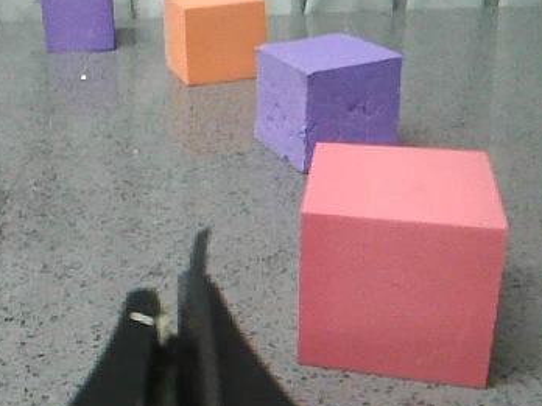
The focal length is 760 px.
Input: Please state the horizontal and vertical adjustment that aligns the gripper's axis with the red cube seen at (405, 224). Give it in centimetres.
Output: The in-plane displacement from the gripper axis to the red cube seen at (405, 224) amounts to 7.2 centimetres right and 3.8 centimetres down.
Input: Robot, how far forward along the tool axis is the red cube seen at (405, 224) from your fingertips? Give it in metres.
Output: About 0.115 metres along the axis.
